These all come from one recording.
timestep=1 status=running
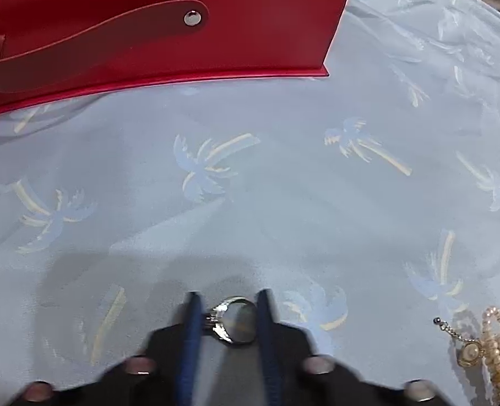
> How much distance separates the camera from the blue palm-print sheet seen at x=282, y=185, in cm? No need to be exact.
17 centimetres
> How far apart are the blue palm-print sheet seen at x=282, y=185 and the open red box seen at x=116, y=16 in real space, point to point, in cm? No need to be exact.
12 centimetres
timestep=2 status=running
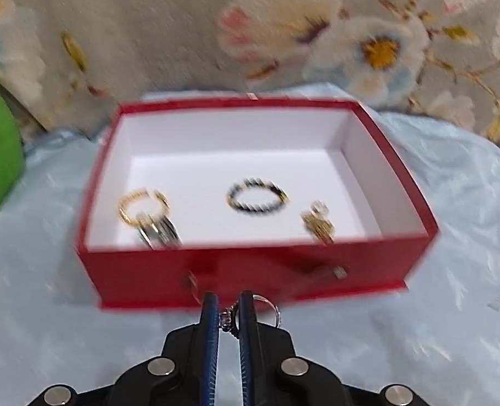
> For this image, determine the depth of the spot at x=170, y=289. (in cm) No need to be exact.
29 centimetres
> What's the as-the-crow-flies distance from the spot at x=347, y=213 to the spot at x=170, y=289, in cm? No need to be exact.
24 centimetres
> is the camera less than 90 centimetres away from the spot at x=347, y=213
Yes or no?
Yes
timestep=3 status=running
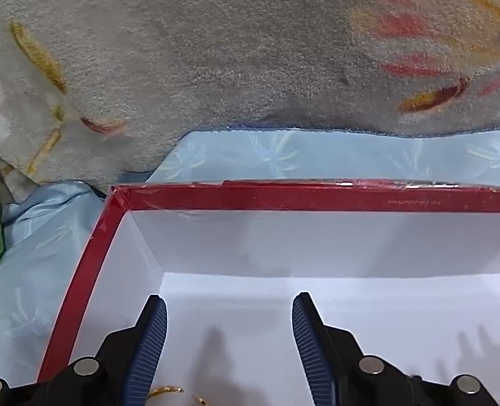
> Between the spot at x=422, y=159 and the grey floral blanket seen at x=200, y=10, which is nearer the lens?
The grey floral blanket seen at x=200, y=10
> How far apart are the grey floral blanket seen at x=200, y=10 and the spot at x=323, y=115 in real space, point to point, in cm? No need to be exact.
12 centimetres
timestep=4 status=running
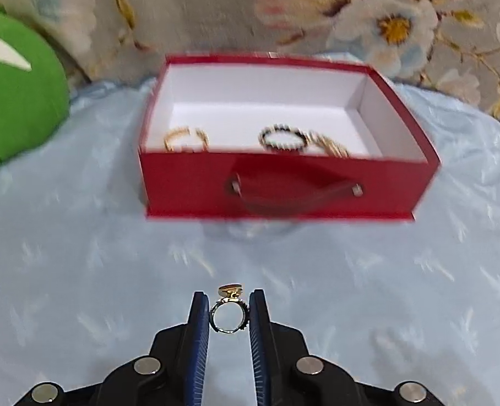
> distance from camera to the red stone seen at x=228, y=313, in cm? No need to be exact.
12 centimetres
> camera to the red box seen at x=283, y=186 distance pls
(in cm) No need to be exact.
34 centimetres
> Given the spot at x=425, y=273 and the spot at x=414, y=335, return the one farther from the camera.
The spot at x=425, y=273
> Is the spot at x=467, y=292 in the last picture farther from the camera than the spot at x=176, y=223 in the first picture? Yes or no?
Yes
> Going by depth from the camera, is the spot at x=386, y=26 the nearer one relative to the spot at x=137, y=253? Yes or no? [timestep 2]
No
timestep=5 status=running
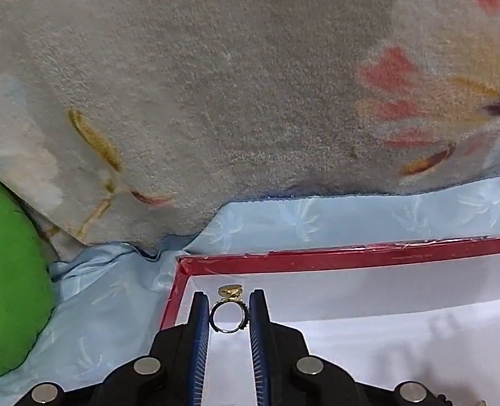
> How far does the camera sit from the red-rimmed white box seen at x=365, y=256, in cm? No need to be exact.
22 centimetres
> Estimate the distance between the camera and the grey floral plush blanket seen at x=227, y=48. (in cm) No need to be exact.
21 centimetres
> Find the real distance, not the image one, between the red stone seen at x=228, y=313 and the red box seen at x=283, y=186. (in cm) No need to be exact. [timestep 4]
23 centimetres
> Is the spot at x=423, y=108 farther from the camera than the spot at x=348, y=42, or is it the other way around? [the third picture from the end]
The spot at x=423, y=108
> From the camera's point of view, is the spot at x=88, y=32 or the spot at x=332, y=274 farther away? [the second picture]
The spot at x=88, y=32
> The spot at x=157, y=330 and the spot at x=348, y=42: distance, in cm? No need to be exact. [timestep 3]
20 centimetres
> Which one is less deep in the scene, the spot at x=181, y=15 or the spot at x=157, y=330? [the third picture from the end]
The spot at x=157, y=330
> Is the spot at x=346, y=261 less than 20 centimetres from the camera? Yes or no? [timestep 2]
No
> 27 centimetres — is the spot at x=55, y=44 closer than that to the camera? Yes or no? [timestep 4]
No
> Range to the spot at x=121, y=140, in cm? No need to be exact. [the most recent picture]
26 centimetres
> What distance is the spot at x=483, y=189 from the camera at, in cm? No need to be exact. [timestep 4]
46 centimetres
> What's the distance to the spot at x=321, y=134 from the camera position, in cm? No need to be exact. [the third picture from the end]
25 centimetres
